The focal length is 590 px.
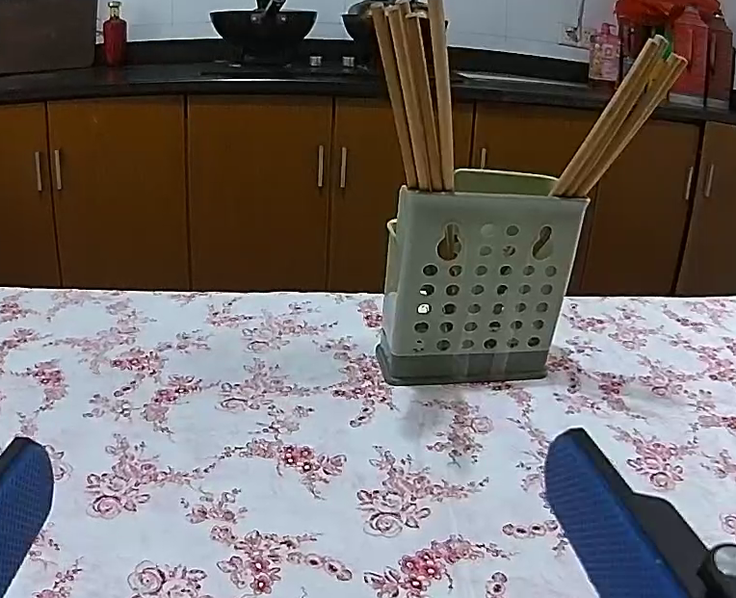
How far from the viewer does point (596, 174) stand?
37.3 centimetres

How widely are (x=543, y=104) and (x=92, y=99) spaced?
47.54 inches

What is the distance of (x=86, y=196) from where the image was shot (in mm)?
1438

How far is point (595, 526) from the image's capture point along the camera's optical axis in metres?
0.10

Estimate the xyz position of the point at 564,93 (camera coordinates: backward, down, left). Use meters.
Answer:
(-1.547, -0.567, -0.565)

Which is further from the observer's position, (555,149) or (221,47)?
(221,47)

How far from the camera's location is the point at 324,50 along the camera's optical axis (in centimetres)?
175.7

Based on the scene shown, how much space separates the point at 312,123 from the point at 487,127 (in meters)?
0.47

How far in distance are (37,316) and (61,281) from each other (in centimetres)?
122.1

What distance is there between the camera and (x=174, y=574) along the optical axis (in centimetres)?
24.8

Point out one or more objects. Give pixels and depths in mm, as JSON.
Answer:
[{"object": "floral tablecloth", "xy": [264, 510], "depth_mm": 297}, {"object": "dark counter", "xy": [148, 77], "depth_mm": 1445}, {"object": "pale green perforated utensil holder", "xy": [478, 286], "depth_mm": 403}]

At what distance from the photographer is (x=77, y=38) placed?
1.69 m

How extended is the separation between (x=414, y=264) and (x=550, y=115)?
135.2 cm

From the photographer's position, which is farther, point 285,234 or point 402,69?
point 285,234

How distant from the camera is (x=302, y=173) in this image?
1.52 meters

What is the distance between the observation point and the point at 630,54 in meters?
1.94

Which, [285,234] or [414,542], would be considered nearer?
[414,542]

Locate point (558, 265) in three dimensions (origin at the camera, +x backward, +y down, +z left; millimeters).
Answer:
(-406, -23, -135)
